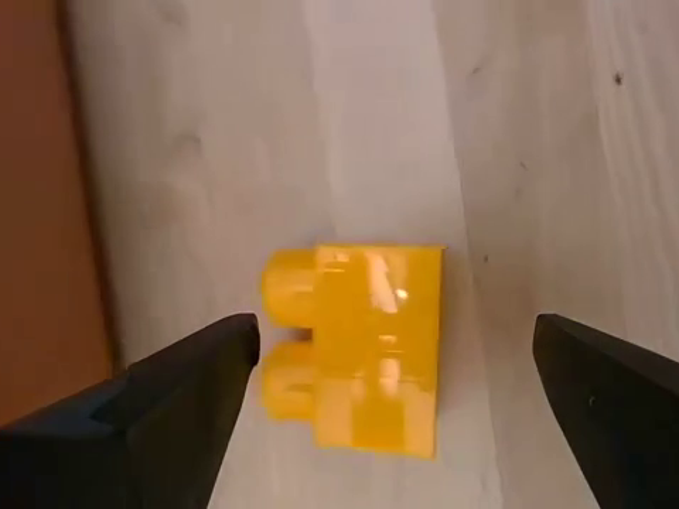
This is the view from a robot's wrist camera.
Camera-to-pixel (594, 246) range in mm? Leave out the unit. 150
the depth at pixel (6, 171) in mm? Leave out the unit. 144
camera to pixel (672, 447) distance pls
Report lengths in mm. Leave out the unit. 66
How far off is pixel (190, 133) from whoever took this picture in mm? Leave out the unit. 181
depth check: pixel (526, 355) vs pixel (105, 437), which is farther pixel (526, 355)
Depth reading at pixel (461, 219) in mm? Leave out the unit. 159
